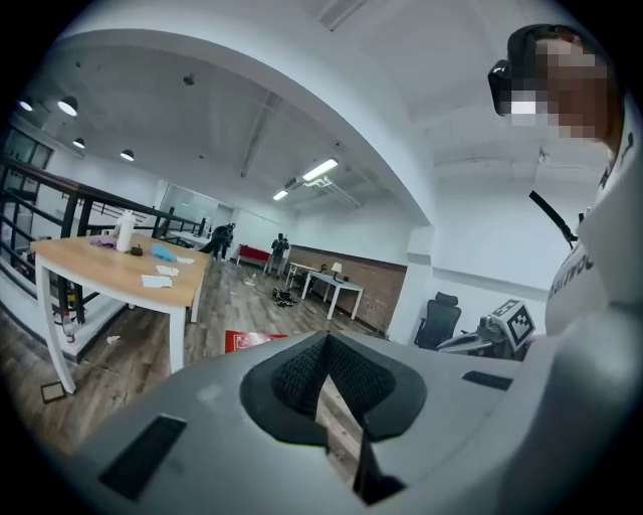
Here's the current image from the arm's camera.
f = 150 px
From this vantage point, how far off is the surface at <388, 325>?
Answer: ~2.63m.
The surface at <377, 315> is how far from the camera?
Answer: ~2.88m.
how far away is the surface at <316, 255> from the camera in this shot
Answer: ~5.01m.
how far apart the surface at <316, 255> and the surface at <388, 325>
Answer: ~3.09m.
Which is nearer to the camera, would you say: the surface at <317, 235> or the surface at <366, 186>?
Answer: The surface at <366, 186>.
Camera-to-surface at <229, 300> range?
Answer: ~2.18m.
Depth to the surface at <339, 176>, please.
Answer: ~3.53m.
What's the as-the-crow-flies distance from the surface at <339, 176> to the surface at <229, 300>?
Answer: ~3.57m.
